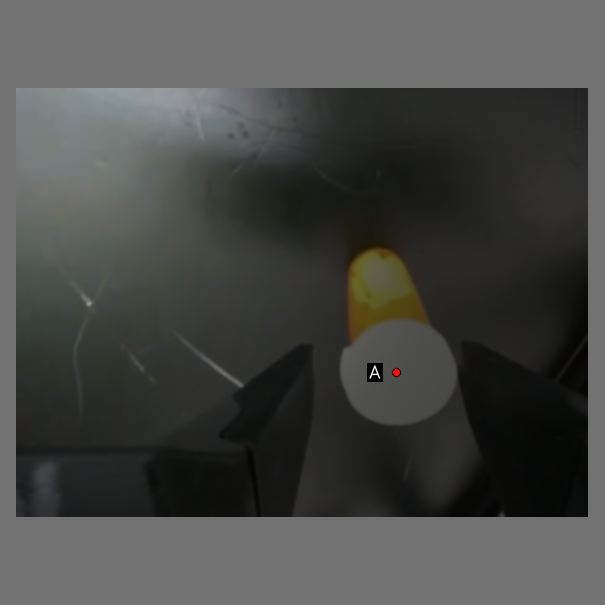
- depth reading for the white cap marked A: 0.088 meters
